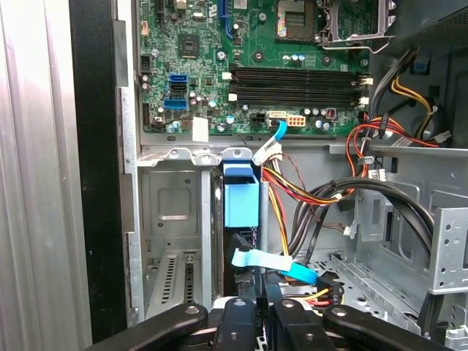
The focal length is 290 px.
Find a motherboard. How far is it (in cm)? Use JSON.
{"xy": [244, 65], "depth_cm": 30.5}
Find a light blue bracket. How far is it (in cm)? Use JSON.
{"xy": [241, 183], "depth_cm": 17.8}
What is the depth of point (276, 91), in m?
0.307
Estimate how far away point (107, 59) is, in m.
0.141
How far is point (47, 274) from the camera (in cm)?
32.5
